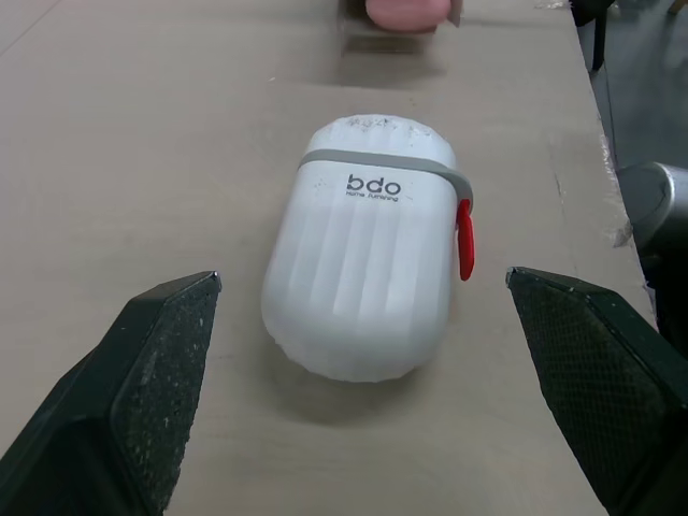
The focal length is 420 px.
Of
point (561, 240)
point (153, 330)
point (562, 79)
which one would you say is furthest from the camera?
point (562, 79)

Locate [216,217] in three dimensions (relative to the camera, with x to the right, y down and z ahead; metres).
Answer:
(-0.063, -0.019, 0.204)

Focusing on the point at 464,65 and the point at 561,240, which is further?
the point at 464,65

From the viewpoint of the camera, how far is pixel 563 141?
220mm

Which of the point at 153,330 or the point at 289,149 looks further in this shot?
the point at 289,149

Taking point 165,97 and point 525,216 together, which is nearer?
point 525,216

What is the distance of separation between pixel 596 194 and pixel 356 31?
171 millimetres

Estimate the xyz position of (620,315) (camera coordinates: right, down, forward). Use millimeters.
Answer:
(45, 10, 69)

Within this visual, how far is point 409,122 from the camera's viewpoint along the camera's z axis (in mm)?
174

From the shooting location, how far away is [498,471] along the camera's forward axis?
0.135 metres

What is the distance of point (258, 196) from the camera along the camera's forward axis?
20.9cm

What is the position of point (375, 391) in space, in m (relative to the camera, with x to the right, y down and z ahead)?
(0.010, 0.048, 0.152)

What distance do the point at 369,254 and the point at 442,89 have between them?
0.157 m

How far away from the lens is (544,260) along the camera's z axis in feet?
0.589

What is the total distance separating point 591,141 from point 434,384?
158mm

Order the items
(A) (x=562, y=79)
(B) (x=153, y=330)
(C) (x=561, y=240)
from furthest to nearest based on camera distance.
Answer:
(A) (x=562, y=79)
(C) (x=561, y=240)
(B) (x=153, y=330)

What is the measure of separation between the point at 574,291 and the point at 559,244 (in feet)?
0.390

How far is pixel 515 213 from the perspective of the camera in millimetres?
194

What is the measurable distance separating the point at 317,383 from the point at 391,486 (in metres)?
0.042

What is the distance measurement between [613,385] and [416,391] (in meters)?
0.091

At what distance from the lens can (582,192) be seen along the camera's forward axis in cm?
19.9

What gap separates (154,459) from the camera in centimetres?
6.4

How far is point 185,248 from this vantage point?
0.194m
